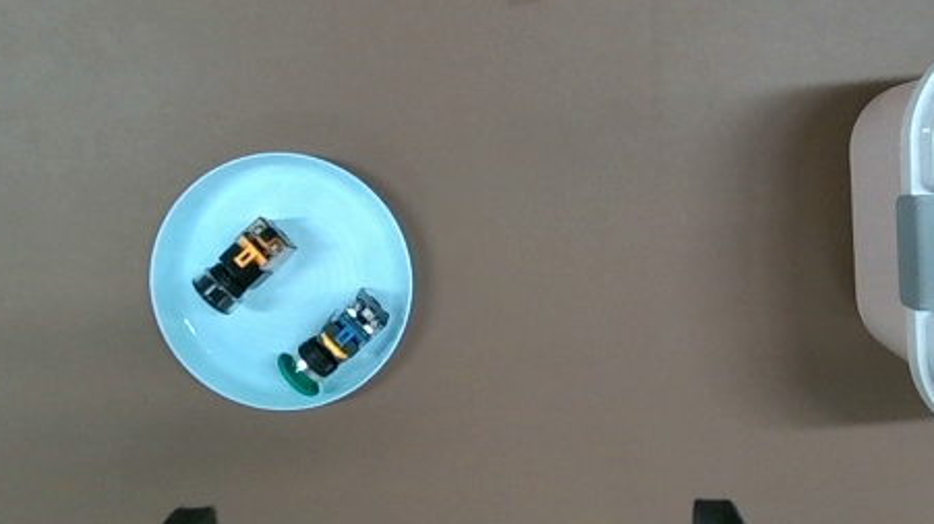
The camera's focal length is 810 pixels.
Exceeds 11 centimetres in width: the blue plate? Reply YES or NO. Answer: YES.
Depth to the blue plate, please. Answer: 59.0 centimetres from the camera.
